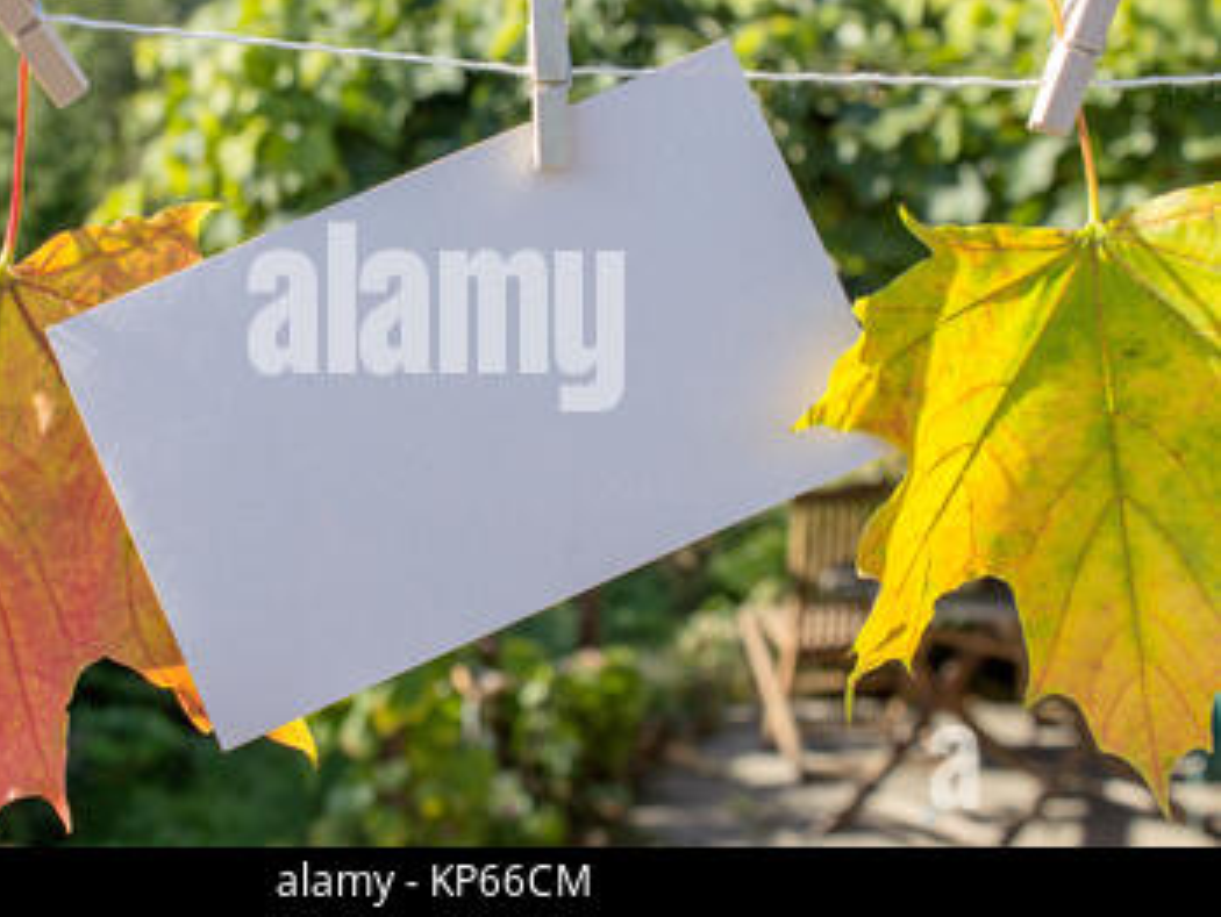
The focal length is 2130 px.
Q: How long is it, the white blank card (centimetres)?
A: Around 19.1 centimeters, longest side.
